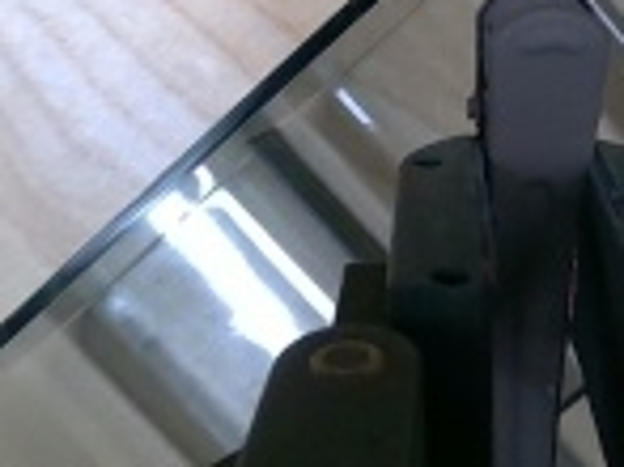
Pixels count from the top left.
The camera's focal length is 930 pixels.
Is the point near (x=536, y=70) more than 200 millimetres from where the picture was taken? Write 1 for yes and 0 for no.
Answer:
0
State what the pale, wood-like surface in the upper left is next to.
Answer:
The pale, wood-like surface is next to the dark edge of a glossy, glass-like surface.
Which is the closer of the two, the spot at (x=159, y=61) or the spot at (x=536, y=125)?
Answer:
the spot at (x=536, y=125)
Distance of the spot at (x=536, y=27) from the lens?
Answer:
85 millimetres
Given 62 millimetres, is the spot at (x=587, y=261) nearer the camera than that? Write 1 for yes and 0 for no.
Answer:
0
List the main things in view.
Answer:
Dark gripper parts, a glossy glass-like surface, a pale wood-like surface
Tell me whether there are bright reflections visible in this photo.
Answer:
Yes, bright white reflections are visible.
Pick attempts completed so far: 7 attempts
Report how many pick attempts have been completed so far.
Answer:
7 attempts
